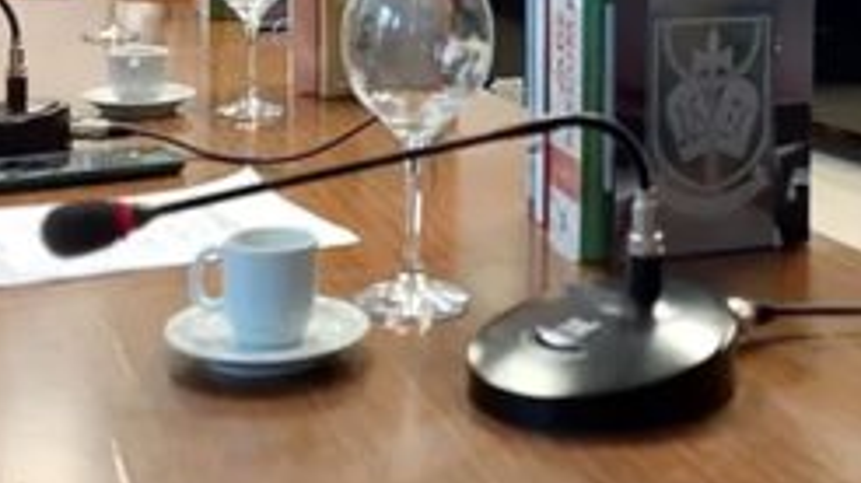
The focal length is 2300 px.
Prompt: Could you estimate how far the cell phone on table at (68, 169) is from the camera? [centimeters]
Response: 161.4 centimeters

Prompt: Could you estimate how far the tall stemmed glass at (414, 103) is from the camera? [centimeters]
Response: 136.2 centimeters

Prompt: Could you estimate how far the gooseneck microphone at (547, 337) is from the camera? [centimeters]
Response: 117.4 centimeters

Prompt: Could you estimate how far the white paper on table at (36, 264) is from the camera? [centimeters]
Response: 139.1 centimeters

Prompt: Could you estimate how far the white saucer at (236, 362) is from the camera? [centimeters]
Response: 119.2 centimeters

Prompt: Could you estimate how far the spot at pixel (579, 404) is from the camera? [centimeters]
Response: 111.9 centimeters

